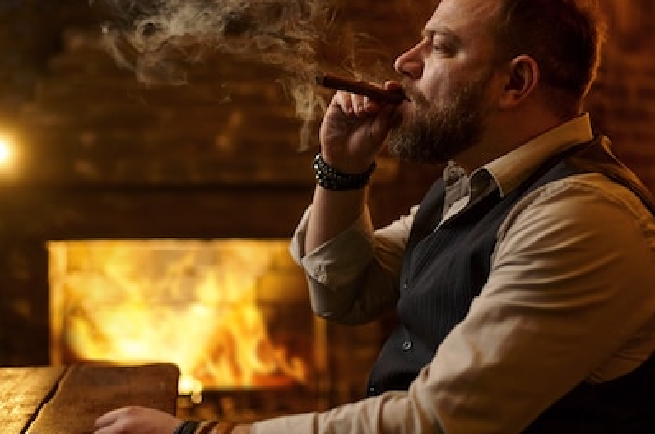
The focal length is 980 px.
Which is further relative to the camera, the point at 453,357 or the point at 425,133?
the point at 425,133

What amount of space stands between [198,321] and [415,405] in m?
3.06

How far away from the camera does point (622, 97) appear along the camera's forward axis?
167 inches

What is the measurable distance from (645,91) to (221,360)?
7.24 ft

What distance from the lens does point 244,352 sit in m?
4.16

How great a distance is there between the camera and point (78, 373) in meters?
1.84

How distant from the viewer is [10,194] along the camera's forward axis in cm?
382

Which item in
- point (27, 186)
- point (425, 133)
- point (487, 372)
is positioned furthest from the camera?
point (27, 186)

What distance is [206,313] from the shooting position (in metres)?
4.15

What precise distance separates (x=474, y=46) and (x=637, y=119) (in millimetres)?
2960

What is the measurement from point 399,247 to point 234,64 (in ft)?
6.93

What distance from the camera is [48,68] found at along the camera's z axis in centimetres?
390

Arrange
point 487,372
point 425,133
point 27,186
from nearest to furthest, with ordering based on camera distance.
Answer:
point 487,372
point 425,133
point 27,186

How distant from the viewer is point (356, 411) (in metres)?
1.17

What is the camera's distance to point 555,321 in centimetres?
119

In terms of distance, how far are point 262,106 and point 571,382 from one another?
2774 millimetres

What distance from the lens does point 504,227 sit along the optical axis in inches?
53.9

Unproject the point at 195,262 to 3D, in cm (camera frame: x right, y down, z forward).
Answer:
(-56, 19, 413)

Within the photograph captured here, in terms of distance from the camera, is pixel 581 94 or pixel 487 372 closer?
pixel 487 372

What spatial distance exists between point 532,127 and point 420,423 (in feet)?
2.03

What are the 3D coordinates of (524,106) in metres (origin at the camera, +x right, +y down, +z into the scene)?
(0.32, -0.18, 1.56)

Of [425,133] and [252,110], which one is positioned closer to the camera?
[425,133]

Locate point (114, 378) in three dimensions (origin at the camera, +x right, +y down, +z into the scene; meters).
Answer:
(-0.38, 0.29, 1.79)
